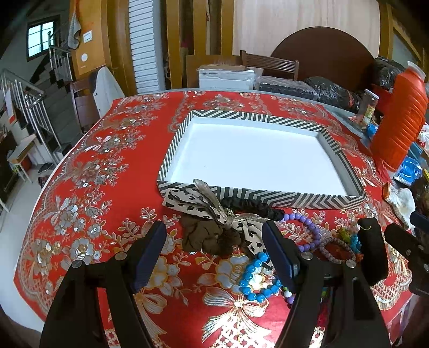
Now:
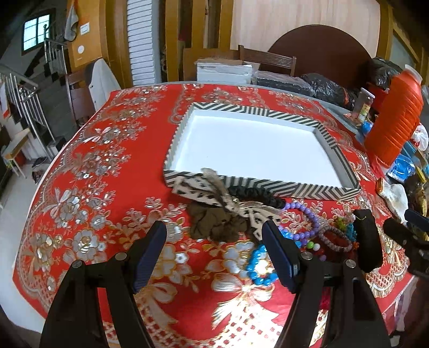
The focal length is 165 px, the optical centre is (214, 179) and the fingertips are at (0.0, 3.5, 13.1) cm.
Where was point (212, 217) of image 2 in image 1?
[203, 230]
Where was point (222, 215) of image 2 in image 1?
[214, 228]
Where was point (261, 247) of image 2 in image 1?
[256, 262]
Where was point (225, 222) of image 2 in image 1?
[218, 235]
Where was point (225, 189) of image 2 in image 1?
[218, 201]
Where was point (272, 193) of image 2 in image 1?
[269, 204]
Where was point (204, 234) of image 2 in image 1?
[195, 247]
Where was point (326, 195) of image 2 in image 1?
[329, 205]
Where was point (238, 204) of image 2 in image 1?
[231, 217]
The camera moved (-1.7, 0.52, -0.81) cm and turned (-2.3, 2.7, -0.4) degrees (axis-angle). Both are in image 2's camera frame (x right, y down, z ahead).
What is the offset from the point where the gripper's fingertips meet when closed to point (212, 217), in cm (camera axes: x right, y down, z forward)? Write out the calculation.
In image 1: (203, 230)
Lens distortion: small
Without the rotation = (203, 230) rotated by (2.3, -2.7, 0.4) degrees = (195, 223)
Disparity in x = 195 − 212 = -17 px
Pixels from centre = 195 − 214 = -19 px
Depth = (focal length × move right − pixels from centre × move ahead) ÷ disparity = (165 × (-1.7) − (-19) × (-0.81)) ÷ (-17) = (-280.5 − 15.39) ÷ (-17) = -295.89 ÷ (-17) = 17.4 cm
Right of the camera = (x − centre x) × depth ÷ focal length = (212 − 214) × 17.4 ÷ 165 = -0.2 cm
Down from the camera = (y − centre y) × depth ÷ focal length = (217 − 179) × 17.4 ÷ 165 = 4.0 cm
Offset = (right, down, depth) − fingertips = (-0.2, 4.0, 17.4) − (0.0, 3.5, 13.1) = (-0.2, 0.5, 4.3) cm
Would the fingertips close on that exact spot? no
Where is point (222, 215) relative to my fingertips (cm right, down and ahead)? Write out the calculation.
In image 1: (214, 228)
Lens distortion: small
Without the rotation = (214, 228) rotated by (2.3, -2.7, 0.4) degrees = (206, 221)
Disparity in x = 206 − 222 = -16 px
Pixels from centre = 206 − 214 = -8 px
Depth = (focal length × move right − pixels from centre × move ahead) ÷ disparity = (165 × (-1.7) − (-8) × (-0.81)) ÷ (-16) = (-280.5 − 6.48) ÷ (-16) = -286.98 ÷ (-16) = 17.9 cm
Right of the camera = (x − centre x) × depth ÷ focal length = (222 − 214) × 17.9 ÷ 165 = 0.9 cm
Down from the camera = (y − centre y) × depth ÷ focal length = (215 − 179) × 17.9 ÷ 165 = 3.9 cm
Offset = (right, down, depth) − fingertips = (0.9, 3.9, 17.9) − (0.0, 3.5, 13.1) = (0.9, 0.4, 4.8) cm
Would the fingertips close on that exact spot? no
